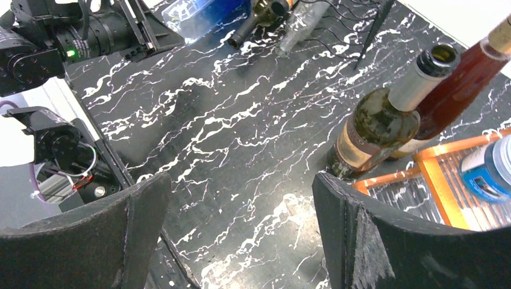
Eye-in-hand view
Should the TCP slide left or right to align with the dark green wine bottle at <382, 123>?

Right

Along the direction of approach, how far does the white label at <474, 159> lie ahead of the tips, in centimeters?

8.6 cm

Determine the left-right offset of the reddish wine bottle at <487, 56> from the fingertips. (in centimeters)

23.1 cm to the right

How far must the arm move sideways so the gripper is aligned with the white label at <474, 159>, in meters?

0.249 m to the right

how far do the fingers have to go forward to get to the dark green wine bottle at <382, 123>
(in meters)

0.120 m

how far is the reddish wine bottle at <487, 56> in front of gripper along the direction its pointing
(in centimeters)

14.0 cm

